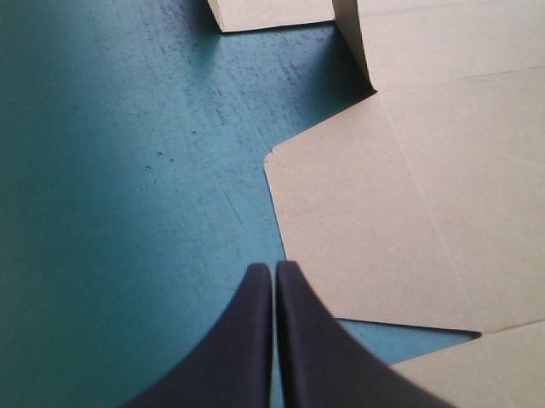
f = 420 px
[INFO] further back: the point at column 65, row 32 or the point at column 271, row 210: the point at column 65, row 32
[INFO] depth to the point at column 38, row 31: 14 inches
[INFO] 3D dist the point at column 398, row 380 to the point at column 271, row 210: 9 inches
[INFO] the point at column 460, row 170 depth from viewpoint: 12 inches
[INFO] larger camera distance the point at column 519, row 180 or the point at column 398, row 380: the point at column 519, row 180
